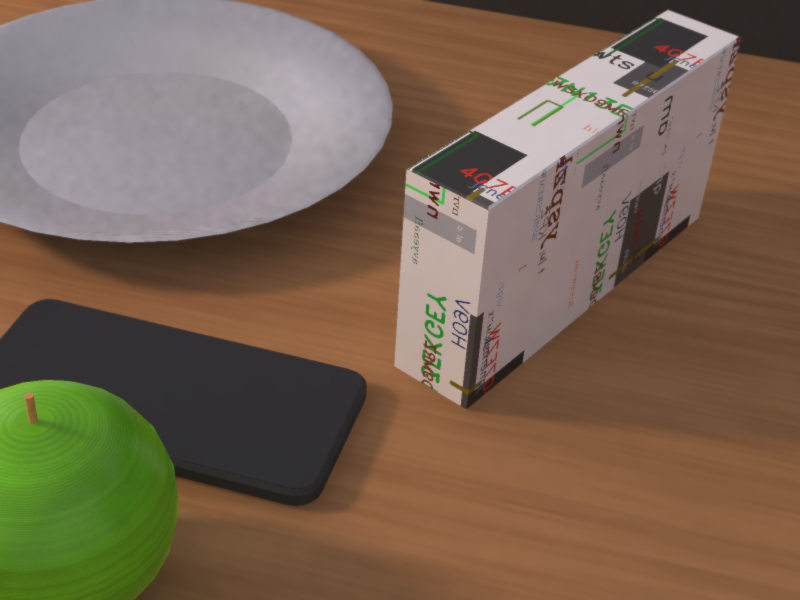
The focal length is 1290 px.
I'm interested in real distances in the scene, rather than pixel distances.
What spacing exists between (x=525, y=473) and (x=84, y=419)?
0.17m

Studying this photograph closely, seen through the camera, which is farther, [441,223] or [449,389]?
[449,389]

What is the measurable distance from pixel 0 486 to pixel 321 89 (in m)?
0.34

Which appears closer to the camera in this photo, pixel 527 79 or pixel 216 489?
pixel 216 489

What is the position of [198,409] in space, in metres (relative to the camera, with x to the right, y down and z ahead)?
(-0.074, 0.040, 0.474)

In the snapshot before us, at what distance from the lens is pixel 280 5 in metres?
0.75

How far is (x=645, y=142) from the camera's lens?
0.51m

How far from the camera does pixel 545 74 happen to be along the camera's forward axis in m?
0.70

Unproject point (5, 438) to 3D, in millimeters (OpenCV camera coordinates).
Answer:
(-113, 40, 370)

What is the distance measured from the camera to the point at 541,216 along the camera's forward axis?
0.47 m

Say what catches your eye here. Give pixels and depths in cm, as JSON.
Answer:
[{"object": "plate", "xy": [178, 118], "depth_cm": 64.1}, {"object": "box", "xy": [556, 203], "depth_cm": 47.3}]

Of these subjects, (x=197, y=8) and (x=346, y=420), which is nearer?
(x=346, y=420)

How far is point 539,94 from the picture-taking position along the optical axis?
0.50 metres

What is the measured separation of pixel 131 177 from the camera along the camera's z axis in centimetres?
59.8

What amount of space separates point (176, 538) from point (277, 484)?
0.127ft

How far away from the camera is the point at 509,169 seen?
0.45m

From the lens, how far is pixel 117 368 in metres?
0.49

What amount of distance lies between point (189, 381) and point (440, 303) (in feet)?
0.33
